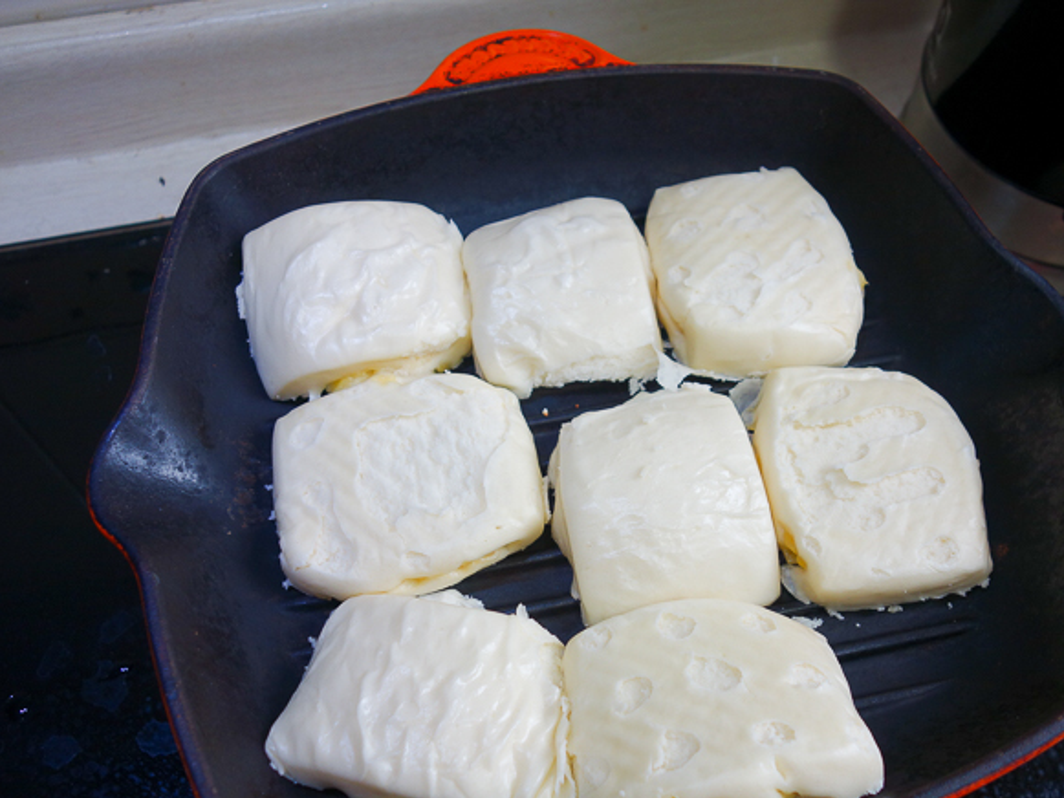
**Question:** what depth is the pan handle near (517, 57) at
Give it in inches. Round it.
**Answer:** about 13 inches

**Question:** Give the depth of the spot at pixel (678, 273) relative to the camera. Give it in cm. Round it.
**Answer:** about 29 centimetres

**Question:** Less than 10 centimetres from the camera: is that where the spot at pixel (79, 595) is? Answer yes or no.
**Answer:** no

